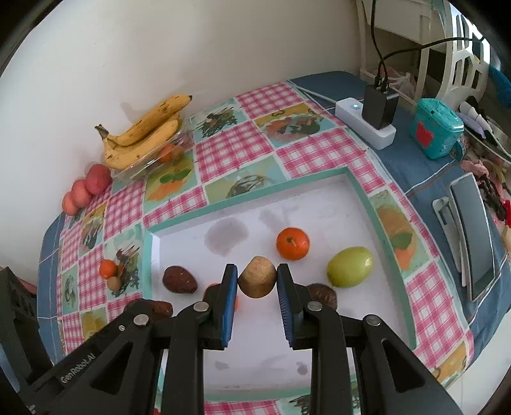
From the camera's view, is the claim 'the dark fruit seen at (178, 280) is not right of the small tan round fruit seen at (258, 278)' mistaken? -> no
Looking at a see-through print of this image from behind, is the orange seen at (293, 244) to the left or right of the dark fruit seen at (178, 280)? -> left
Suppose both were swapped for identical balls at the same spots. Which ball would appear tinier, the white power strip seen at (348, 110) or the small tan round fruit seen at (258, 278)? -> the white power strip
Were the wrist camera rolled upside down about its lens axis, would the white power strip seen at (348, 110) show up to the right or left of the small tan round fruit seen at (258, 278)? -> left
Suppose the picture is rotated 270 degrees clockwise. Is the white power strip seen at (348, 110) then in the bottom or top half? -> top
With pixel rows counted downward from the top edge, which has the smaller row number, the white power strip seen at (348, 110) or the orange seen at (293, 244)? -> the white power strip
